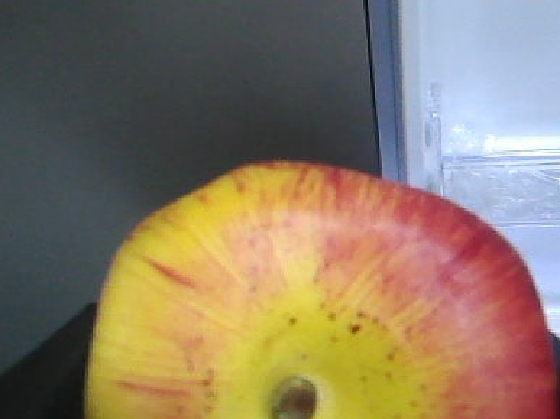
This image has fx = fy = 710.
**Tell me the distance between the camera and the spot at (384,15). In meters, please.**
Looks like 0.492 meters.

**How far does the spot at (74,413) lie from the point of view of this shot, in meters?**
The depth is 0.090 meters.

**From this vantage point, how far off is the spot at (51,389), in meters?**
Maybe 0.087 meters.

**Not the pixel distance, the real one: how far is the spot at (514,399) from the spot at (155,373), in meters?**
Close to 0.043 meters.

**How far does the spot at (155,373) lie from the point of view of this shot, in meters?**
Looks like 0.089 meters.

